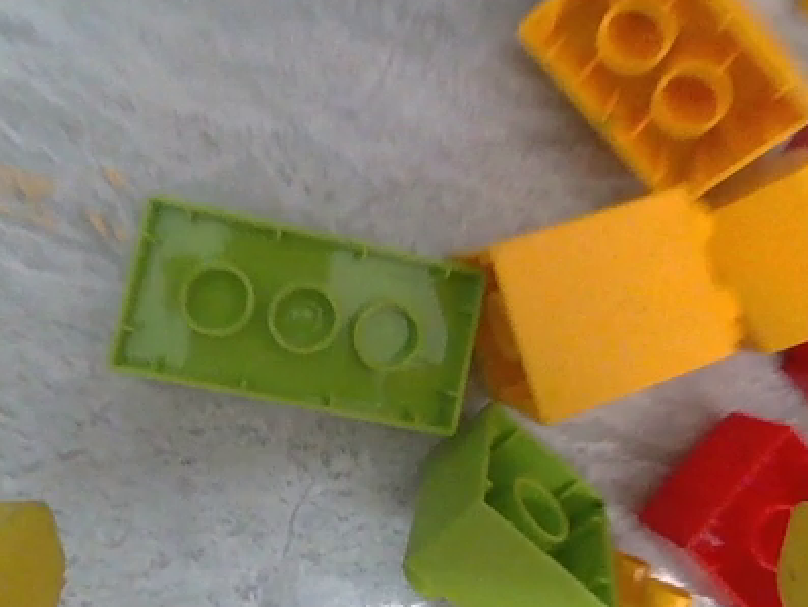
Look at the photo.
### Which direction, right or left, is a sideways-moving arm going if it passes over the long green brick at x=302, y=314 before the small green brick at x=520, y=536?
right

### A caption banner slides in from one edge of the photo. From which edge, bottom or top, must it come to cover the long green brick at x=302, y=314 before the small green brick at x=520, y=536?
top

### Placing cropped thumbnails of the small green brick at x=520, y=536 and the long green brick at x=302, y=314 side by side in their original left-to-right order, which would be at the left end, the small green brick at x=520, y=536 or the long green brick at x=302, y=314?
the long green brick

